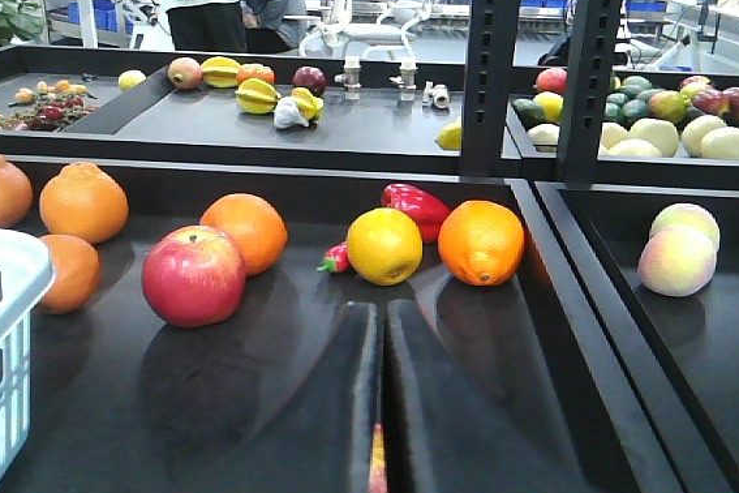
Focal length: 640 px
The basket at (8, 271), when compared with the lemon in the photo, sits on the left.
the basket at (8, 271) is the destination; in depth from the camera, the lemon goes closer
